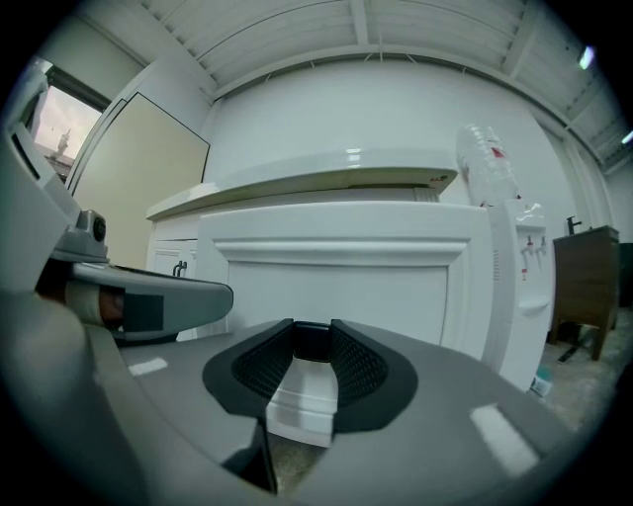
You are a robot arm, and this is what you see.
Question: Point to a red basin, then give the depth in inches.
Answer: No red basin in view, so I can't say.

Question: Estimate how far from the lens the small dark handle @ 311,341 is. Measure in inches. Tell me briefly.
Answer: It's about 4.2 inches away.

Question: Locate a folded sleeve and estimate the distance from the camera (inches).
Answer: I can't see the folded sleeve here.

